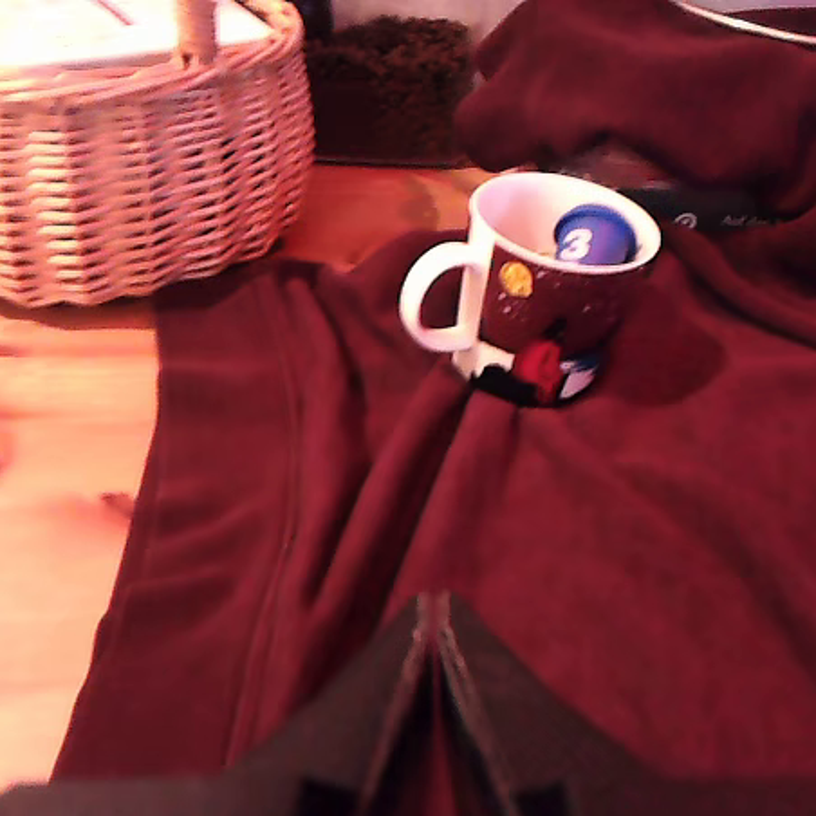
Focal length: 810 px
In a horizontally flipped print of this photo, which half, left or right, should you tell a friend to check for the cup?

left

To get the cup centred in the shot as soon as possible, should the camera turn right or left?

right

